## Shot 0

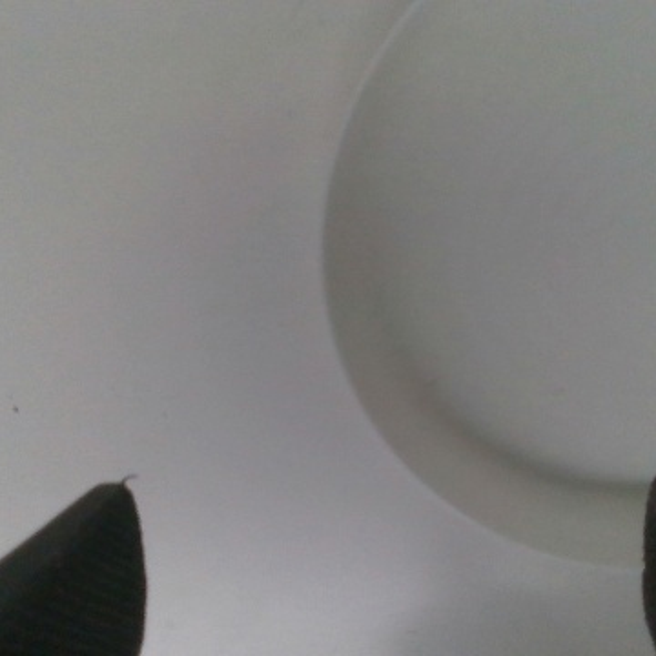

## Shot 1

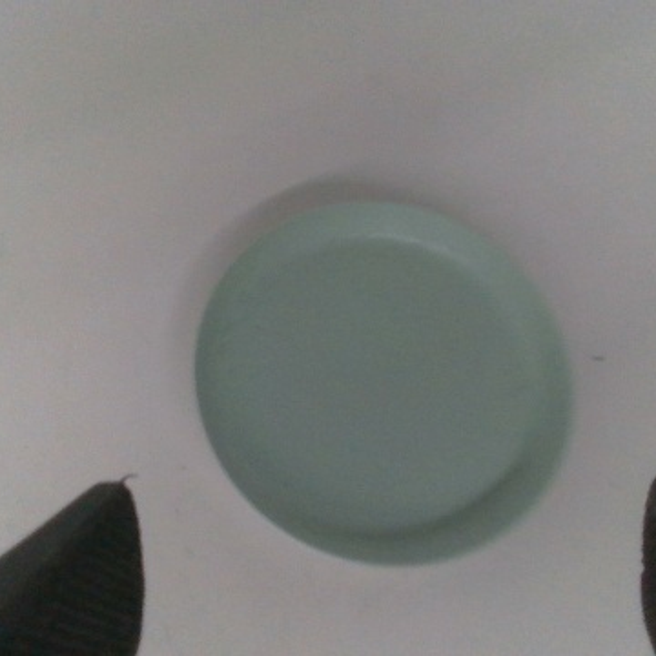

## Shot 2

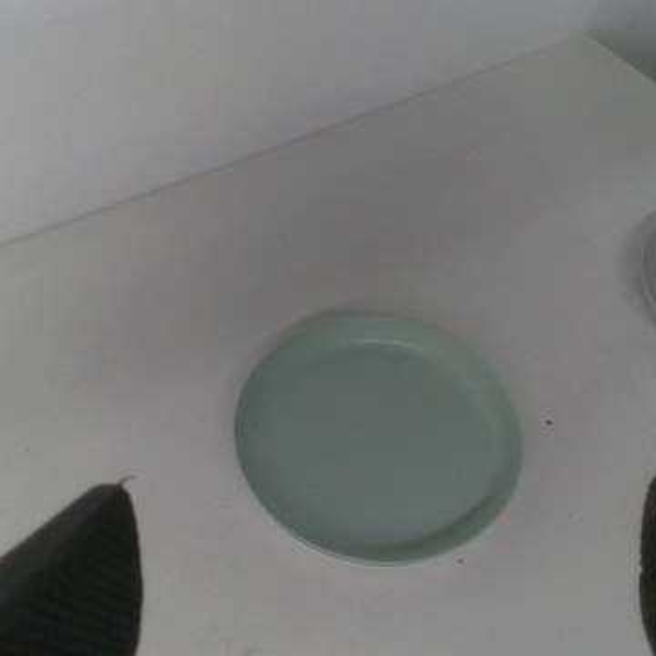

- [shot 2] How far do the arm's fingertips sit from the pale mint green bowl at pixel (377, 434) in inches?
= 16.7
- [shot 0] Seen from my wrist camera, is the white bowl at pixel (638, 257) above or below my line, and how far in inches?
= up by 0.2
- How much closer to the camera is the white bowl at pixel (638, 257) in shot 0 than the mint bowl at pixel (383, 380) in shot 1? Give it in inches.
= 7.4
